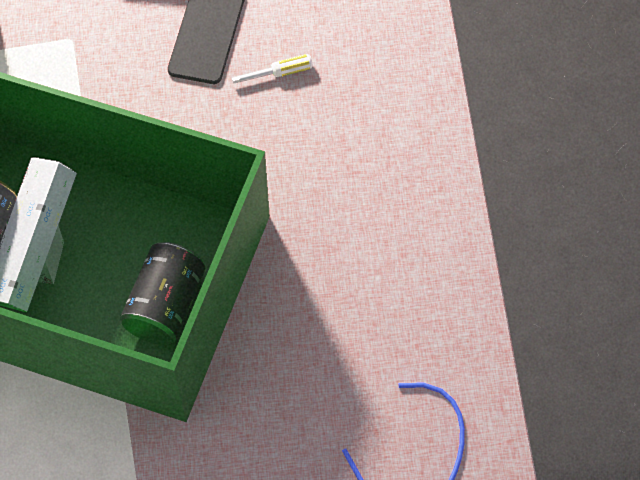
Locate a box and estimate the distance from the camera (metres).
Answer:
(32,230), 1.879 metres

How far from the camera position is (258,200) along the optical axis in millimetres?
1914

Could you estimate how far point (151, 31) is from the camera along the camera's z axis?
214.7 cm

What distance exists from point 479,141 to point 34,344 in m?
1.472

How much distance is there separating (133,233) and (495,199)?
119.6cm

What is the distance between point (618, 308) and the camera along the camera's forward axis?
293.7 cm

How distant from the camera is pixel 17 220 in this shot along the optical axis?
1.896 m

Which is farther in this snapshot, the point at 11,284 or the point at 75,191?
the point at 75,191

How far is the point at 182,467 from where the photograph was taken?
186.4cm

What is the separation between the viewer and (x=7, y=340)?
6.053 feet

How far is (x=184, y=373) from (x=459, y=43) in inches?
62.37

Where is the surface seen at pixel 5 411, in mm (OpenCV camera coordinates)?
(-386, 210, 1897)

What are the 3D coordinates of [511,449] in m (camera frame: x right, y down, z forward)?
(0.232, 0.254, 1.873)

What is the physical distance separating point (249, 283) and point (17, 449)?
1.163 ft

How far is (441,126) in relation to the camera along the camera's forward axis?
2.077 metres

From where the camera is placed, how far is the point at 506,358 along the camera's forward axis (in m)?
1.926

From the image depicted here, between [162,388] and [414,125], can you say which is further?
[414,125]
